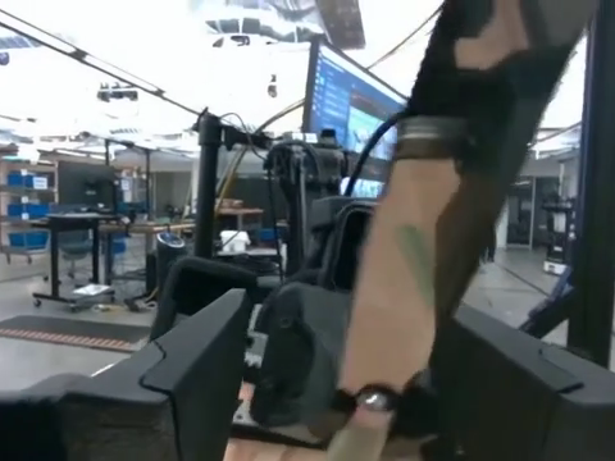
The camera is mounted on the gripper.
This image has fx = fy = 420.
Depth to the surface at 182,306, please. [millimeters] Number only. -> 197
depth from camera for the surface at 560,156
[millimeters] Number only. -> 5052
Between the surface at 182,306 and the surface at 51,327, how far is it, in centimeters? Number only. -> 413.5
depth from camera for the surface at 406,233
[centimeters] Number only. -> 8.2
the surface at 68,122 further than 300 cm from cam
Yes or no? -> Yes.
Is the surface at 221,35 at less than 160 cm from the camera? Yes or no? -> No.
